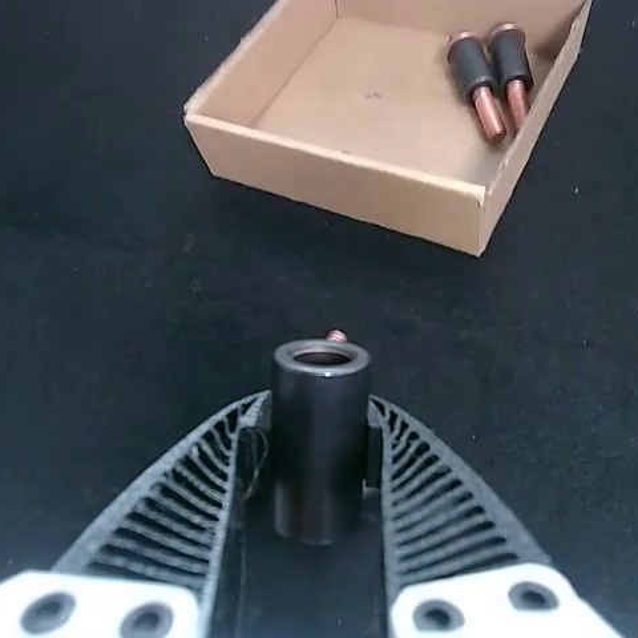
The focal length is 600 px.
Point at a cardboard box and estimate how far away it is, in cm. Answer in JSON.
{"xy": [334, 112], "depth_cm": 35.0}
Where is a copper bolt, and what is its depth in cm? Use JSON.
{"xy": [488, 112], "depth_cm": 30.7}
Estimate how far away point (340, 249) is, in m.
0.30
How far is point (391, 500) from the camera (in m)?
0.10
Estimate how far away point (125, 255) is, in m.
0.32
